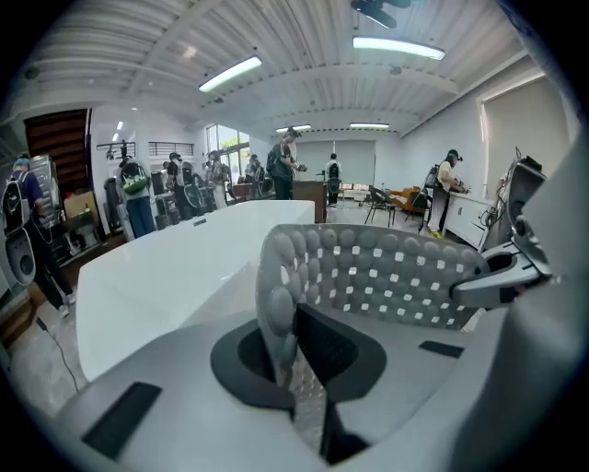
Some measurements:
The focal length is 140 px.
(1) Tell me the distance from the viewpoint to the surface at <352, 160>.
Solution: 548.0 centimeters
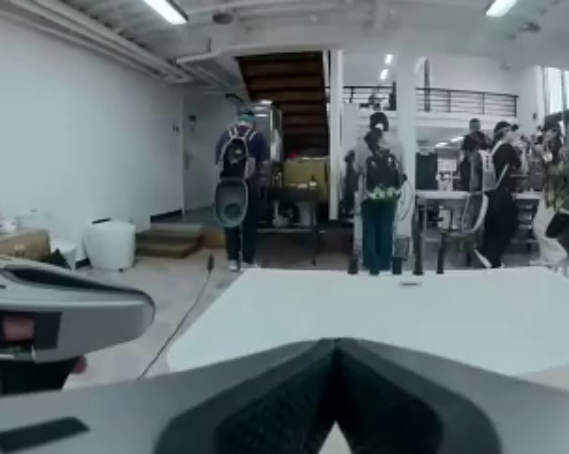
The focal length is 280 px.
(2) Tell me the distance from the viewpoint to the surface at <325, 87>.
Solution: 395.6 centimeters
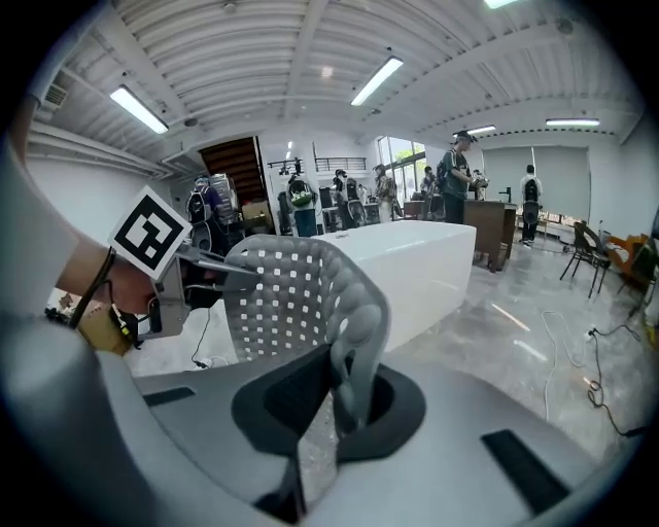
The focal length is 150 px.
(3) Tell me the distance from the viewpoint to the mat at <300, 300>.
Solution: 17.8 centimeters
